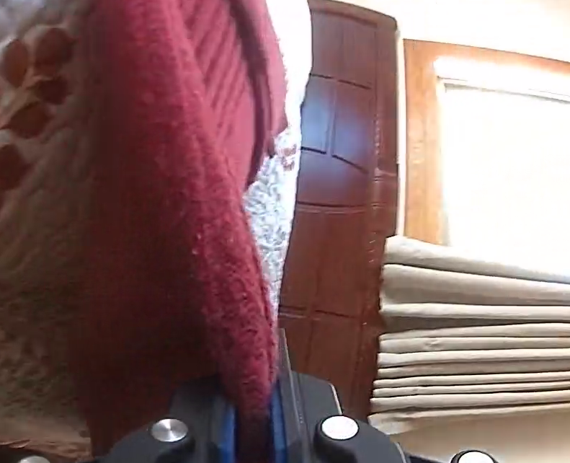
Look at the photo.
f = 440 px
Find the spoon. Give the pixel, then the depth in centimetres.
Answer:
Spoon not found.
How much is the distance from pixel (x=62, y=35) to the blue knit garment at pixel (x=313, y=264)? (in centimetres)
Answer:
Not visible.
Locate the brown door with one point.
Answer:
(x=341, y=186)
